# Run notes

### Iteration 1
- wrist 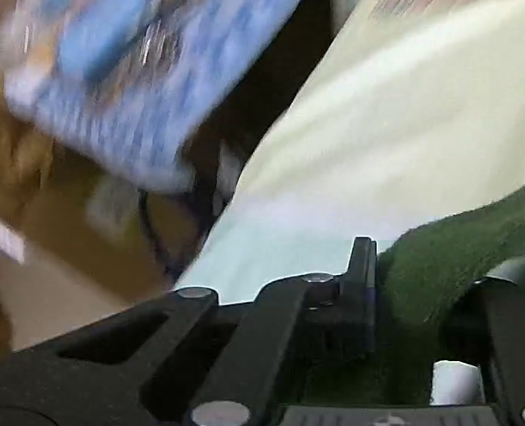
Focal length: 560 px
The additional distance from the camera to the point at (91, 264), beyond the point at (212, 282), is 107.1 centimetres.
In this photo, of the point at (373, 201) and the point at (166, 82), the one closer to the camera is the point at (373, 201).
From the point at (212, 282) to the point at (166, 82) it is 28.4 centimetres.

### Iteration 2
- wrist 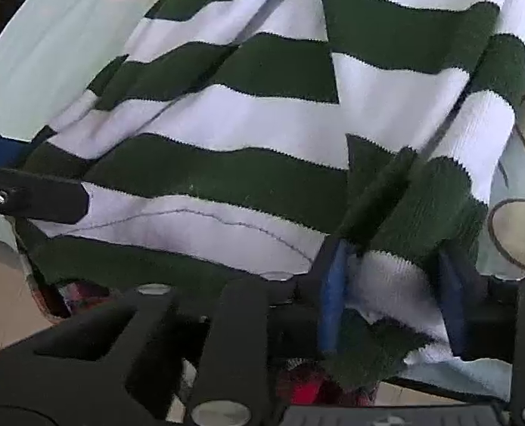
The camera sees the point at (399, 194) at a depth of 17.1 centimetres.
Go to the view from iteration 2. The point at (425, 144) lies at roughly 17.6 centimetres from the camera.
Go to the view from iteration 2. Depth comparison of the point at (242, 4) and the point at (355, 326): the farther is the point at (242, 4).
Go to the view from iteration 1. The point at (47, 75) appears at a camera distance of 80.6 centimetres.
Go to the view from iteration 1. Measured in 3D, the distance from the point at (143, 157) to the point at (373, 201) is 29.4 centimetres.
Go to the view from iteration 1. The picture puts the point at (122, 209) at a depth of 144.2 centimetres.
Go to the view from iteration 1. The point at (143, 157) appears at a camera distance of 53.0 centimetres.
